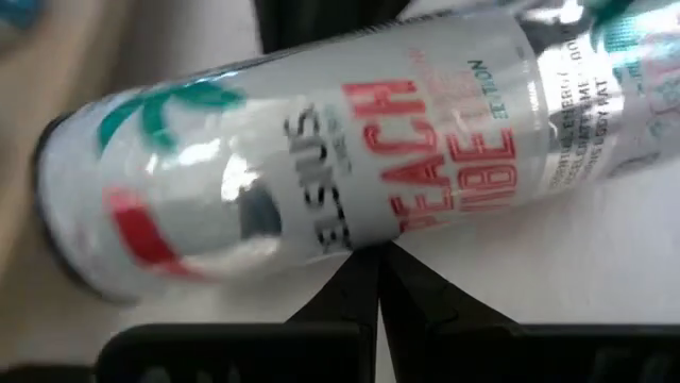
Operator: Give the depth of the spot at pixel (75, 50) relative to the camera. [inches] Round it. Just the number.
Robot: 5
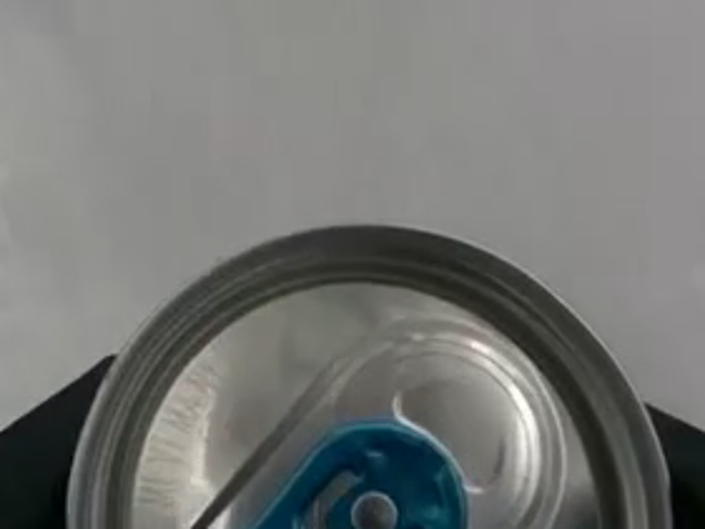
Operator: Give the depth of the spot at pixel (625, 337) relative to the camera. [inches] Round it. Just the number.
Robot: 9
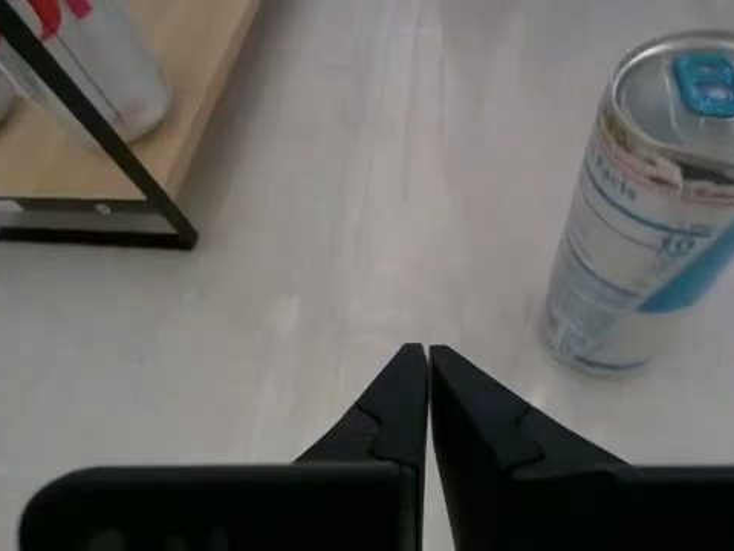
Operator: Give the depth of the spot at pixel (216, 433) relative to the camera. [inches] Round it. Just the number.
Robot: 10
